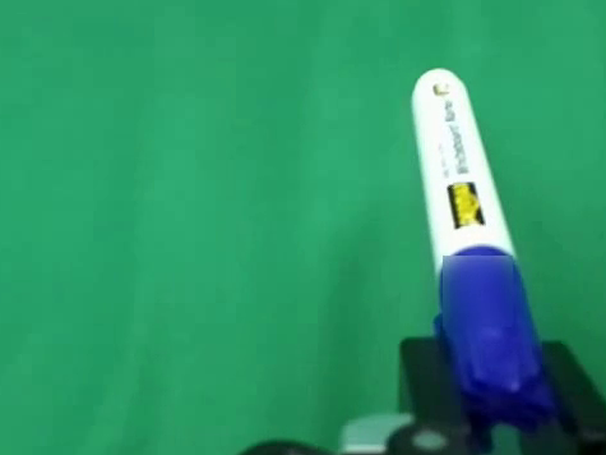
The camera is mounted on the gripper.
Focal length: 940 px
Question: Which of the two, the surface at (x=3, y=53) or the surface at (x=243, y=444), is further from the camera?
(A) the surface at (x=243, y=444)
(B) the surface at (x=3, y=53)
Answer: (B)

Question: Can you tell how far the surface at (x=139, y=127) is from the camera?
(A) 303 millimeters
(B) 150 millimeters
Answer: (A)

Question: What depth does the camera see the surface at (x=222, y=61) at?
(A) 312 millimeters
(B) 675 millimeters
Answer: (A)

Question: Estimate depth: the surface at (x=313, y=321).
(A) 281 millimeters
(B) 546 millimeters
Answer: (A)

